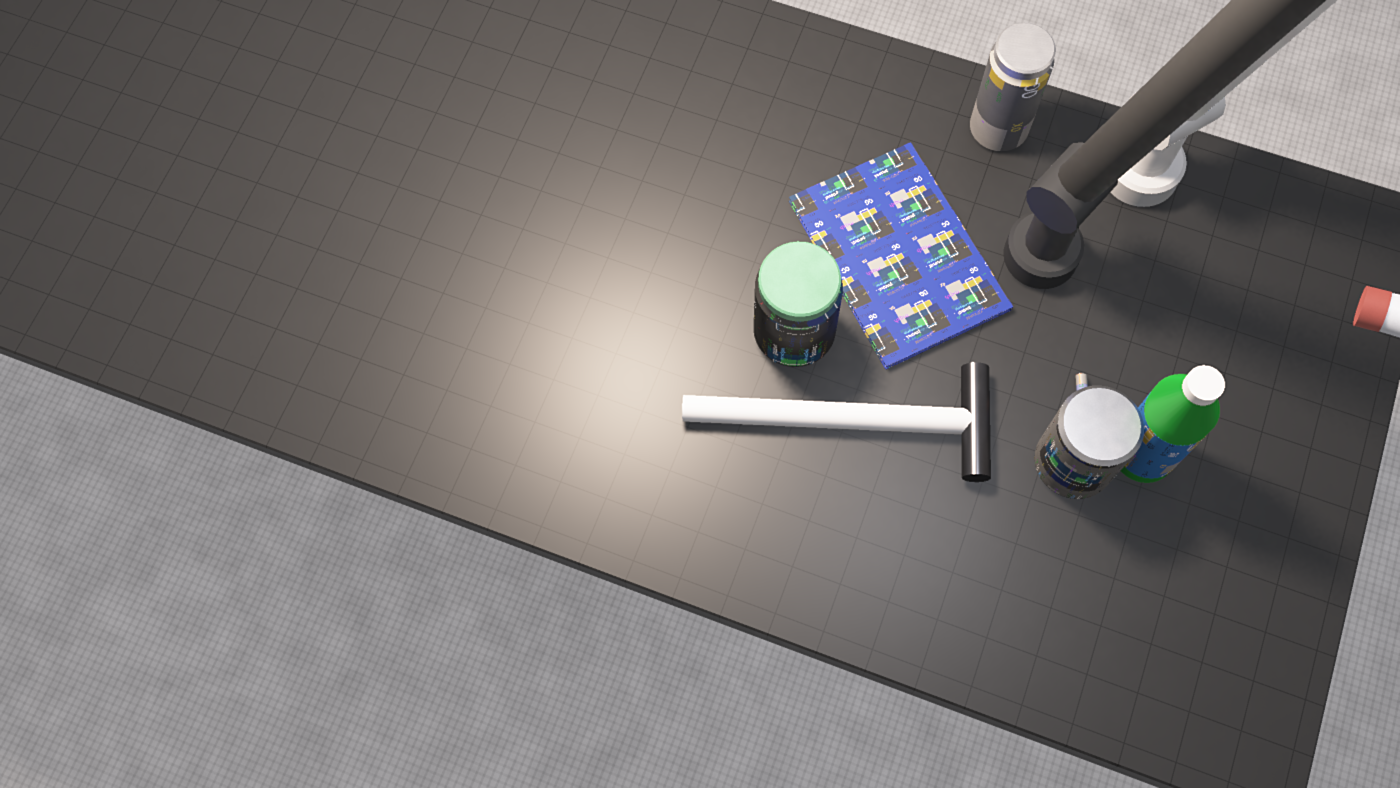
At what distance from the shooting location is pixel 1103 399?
1.224 meters

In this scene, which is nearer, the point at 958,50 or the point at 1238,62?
the point at 1238,62

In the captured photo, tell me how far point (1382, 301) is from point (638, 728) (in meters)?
1.378

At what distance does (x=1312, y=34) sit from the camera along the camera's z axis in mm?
2515

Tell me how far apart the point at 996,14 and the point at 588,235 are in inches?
55.40

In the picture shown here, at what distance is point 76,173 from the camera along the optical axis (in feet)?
4.758

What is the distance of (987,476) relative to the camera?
1.295 m

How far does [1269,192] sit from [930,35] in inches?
47.81

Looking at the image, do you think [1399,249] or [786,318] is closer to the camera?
[786,318]

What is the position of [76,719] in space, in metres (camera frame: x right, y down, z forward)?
(-0.949, 0.496, 2.142)

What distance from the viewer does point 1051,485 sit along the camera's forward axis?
1.297 metres

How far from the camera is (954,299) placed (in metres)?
1.369

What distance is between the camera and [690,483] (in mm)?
1320

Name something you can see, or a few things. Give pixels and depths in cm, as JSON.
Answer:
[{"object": "can", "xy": [1089, 441], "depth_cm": 121.1}, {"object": "jar", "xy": [1012, 86], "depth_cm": 132.0}]

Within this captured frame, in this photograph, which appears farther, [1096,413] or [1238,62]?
[1096,413]

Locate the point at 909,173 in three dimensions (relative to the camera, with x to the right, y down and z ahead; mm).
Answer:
(211, -222, 1418)

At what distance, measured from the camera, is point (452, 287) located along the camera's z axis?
1.396 meters

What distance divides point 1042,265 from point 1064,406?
18.5 centimetres
